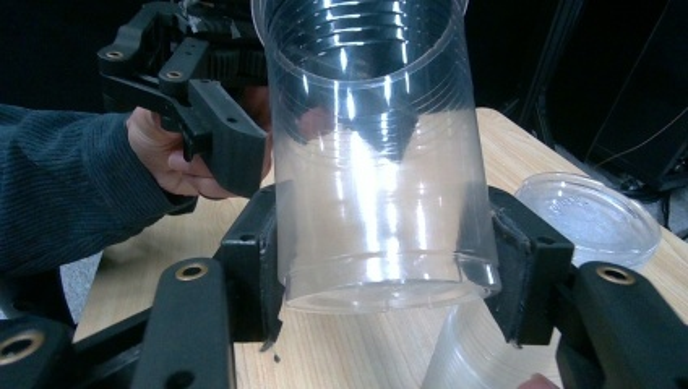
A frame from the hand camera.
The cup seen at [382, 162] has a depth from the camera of 7.2 centimeters.
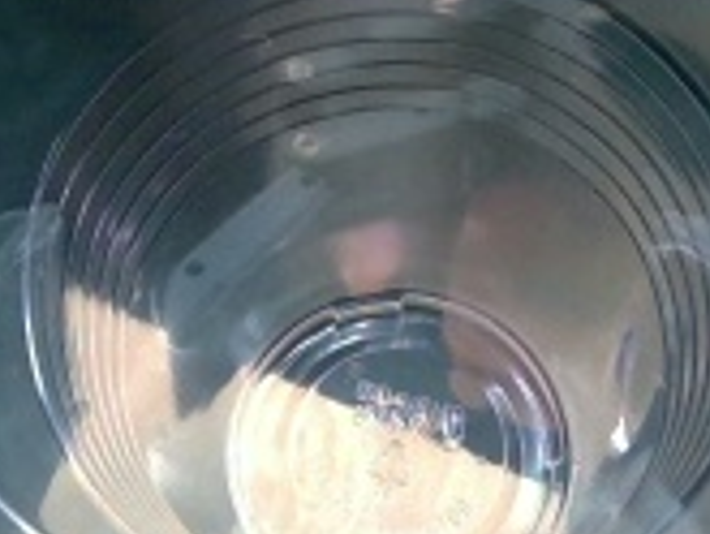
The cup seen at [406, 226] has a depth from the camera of 15.9 centimeters.
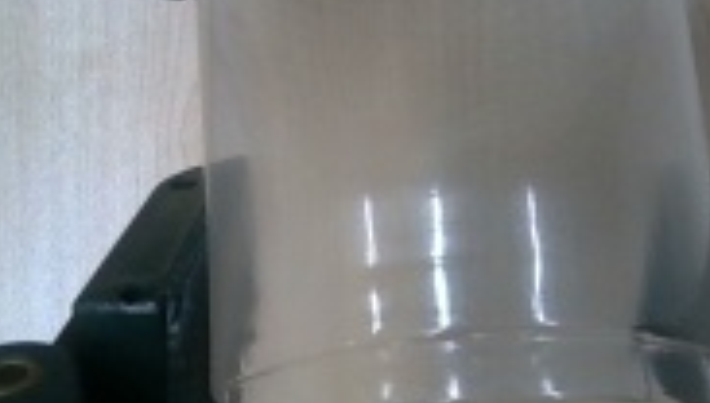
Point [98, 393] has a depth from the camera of 7.4 centimeters.
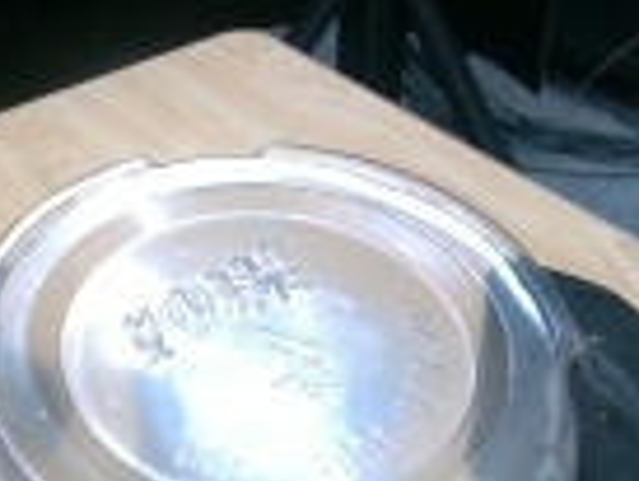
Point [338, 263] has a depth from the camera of 9.5 centimeters.
